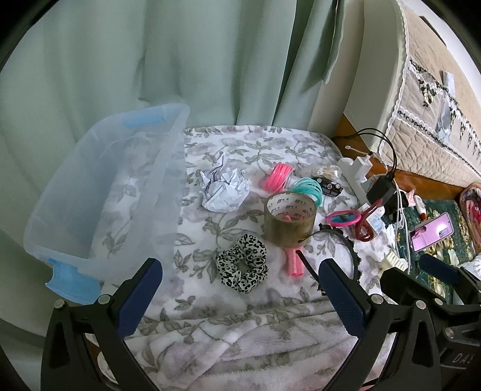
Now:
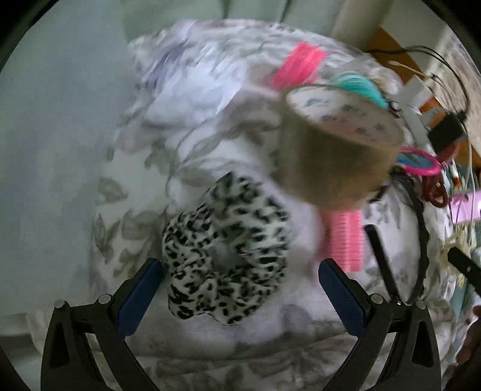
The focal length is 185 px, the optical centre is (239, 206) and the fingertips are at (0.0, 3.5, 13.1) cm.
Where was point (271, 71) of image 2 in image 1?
[264, 176]
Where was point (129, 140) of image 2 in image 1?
[191, 215]
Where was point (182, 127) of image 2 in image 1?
[220, 212]
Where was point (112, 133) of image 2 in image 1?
[180, 210]
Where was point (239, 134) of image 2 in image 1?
[247, 217]
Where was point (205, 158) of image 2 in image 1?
[232, 228]
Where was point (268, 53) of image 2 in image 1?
[263, 160]
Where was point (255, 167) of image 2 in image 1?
[254, 232]
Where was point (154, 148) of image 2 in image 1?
[207, 221]
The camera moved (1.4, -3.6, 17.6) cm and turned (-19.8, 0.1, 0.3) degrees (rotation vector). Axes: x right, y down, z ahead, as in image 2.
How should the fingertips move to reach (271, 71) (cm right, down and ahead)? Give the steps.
Match in image 1: (264, 176)
Lens distortion: too large to triangulate
Depth ≈ 17.8 cm
Right of the camera ≈ 3.9 cm
Down from the camera ≈ -16.4 cm
From the fingertips = (right, down, depth) - fingertips = (3.9, -16.4, 17.8) - (0.0, 3.5, 13.1) = (3.9, -19.9, 4.7) cm
Between the fingers? no
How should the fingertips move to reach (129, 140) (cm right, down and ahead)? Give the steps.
Match in image 1: (191, 215)
Lens distortion: too large to triangulate
Depth ≈ 14.1 cm
Right of the camera ≈ -10.2 cm
Down from the camera ≈ -6.1 cm
From the fingertips = (right, down, depth) - fingertips = (-10.2, -6.1, 14.1) - (0.0, 3.5, 13.1) = (-10.2, -9.6, 1.0) cm
Between the fingers? no
